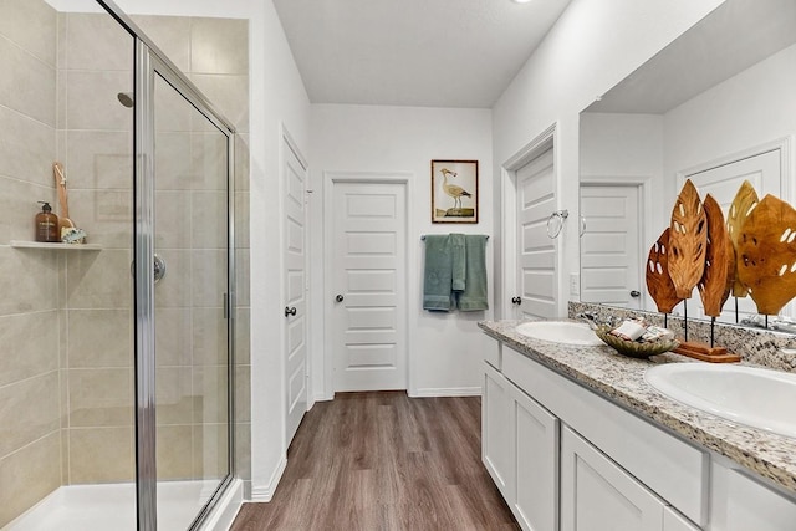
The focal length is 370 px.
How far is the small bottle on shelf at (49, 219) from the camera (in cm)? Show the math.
Edges: (47, 202), (47, 242)
Real size: about 16.9 cm
Size in pixels = 242 - 202 = 40 px
Depth = focal length * real size / size in pixels = 370 * 16.9 / 40 = 156.3 cm
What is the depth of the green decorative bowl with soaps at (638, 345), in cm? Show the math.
Edges: (595, 333), (676, 346)
Real size: about 25.5 cm
Size in pixels = sqrt((676 - 595)^2 + (346 - 333)^2) = 82 px
Depth = focal length * real size / size in pixels = 370 * 25.5 / 82 = 115.1 cm
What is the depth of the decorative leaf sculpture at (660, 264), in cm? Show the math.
Edges: (658, 238), (670, 313)
Real size: about 29.3 cm
Size in pixels = sqrt((670 - 658)^2 + (313 - 238)^2) = 76 px
Depth = focal length * real size / size in pixels = 370 * 29.3 / 76 = 142.6 cm
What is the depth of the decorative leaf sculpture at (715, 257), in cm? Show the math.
Edges: (718, 203), (711, 318)
Real size: about 35.6 cm
Size in pixels = sqrt((718 - 711)^2 + (318 - 203)^2) = 115 px
Depth = focal length * real size / size in pixels = 370 * 35.6 / 115 = 114.5 cm
